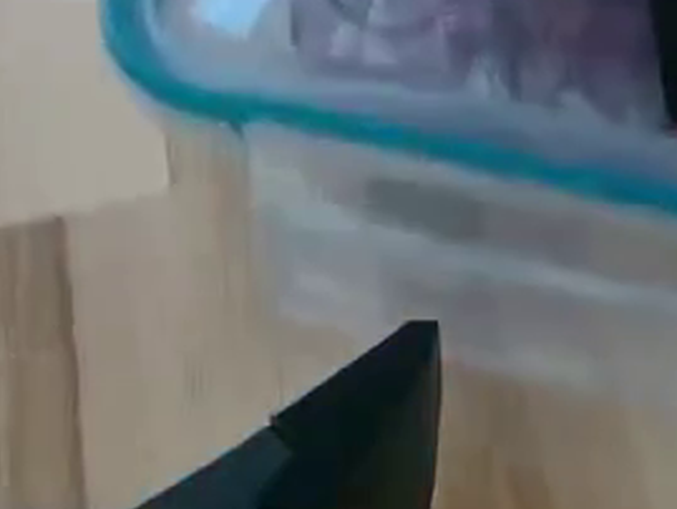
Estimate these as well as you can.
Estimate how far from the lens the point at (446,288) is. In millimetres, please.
182 mm
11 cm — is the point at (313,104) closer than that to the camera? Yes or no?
no
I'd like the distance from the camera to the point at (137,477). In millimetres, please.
183 mm
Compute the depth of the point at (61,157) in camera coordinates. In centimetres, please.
21.5 cm
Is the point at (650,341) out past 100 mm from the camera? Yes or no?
yes
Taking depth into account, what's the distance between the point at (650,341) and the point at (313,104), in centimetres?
8.8 cm
